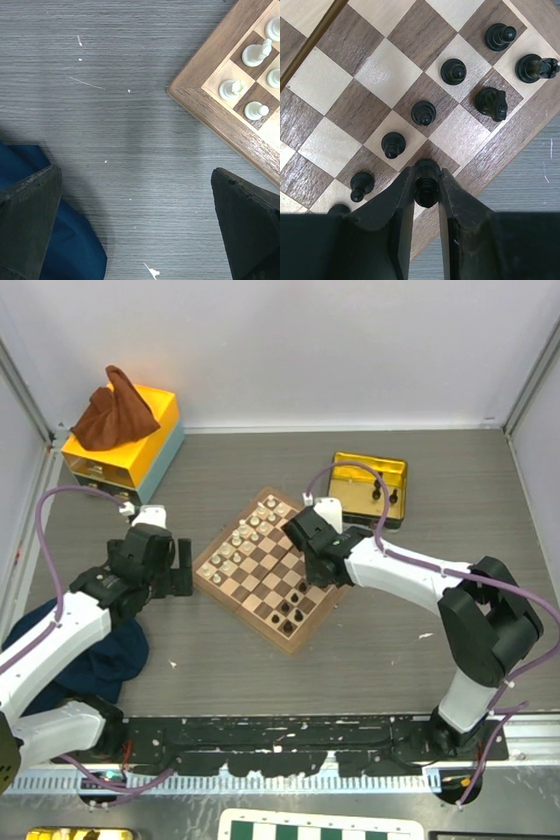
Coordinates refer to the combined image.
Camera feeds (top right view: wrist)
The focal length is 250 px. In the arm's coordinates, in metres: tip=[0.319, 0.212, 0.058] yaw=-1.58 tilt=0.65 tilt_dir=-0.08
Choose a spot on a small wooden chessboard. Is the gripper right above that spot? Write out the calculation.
Small wooden chessboard: pixel (507, 140)
Spot straight below the gripper: (425, 173)
Gap right in the image ≈ 0.056 m
Gap up in the image ≈ 0.015 m
Image right, in the arm's axes = (cos(yaw), sin(yaw)) = (cos(-1.58), sin(-1.58)) = (-0.009, -1.000)
Image up, in the arm's axes = (-sin(yaw), cos(yaw)) = (1.000, -0.009)
Move = gap right × image right + gap up × image up = 0.056 × (-0.009, -1.000) + 0.015 × (1.000, -0.009) = (0.014, -0.056) m
Target = tip + move = (0.319, 0.212) + (0.014, -0.056) = (0.333, 0.156) m
Distance to move = √(0.014² + (-0.056)²) = 0.058 m
Lined up (within 0.02 m)? 0.058 ≥ 0.02, so no
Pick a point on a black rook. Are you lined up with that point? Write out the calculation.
Black rook: pixel (536, 68)
Spot straight below the gripper: (425, 173)
Gap right in the image ≈ 0.061 m
Gap up in the image ≈ 0.061 m
Image right, in the arm's axes = (cos(yaw), sin(yaw)) = (cos(-1.58), sin(-1.58)) = (-0.009, -1.000)
Image up, in the arm's axes = (-sin(yaw), cos(yaw)) = (1.000, -0.009)
Move = gap right × image right + gap up × image up = 0.061 × (-0.009, -1.000) + 0.061 × (1.000, -0.009) = (0.060, -0.062) m
Target = tip + move = (0.319, 0.212) + (0.060, -0.062) = (0.379, 0.150) m
Distance to move = √(0.060² + (-0.062)²) = 0.086 m
Lined up (within 0.02 m)? 0.086 ≥ 0.02, so no
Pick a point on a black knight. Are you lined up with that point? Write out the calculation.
Black knight: pixel (491, 103)
Spot straight below the gripper: (425, 173)
Gap right in the image ≈ 0.038 m
Gap up in the image ≈ 0.041 m
Image right, in the arm's axes = (cos(yaw), sin(yaw)) = (cos(-1.58), sin(-1.58)) = (-0.009, -1.000)
Image up, in the arm's axes = (-sin(yaw), cos(yaw)) = (1.000, -0.009)
Move = gap right × image right + gap up × image up = 0.038 × (-0.009, -1.000) + 0.041 × (1.000, -0.009) = (0.041, -0.038) m
Target = tip + move = (0.319, 0.212) + (0.041, -0.038) = (0.360, 0.174) m
Distance to move = √(0.041² + (-0.038)²) = 0.056 m
Lined up (within 0.02 m)? 0.056 ≥ 0.02, so no
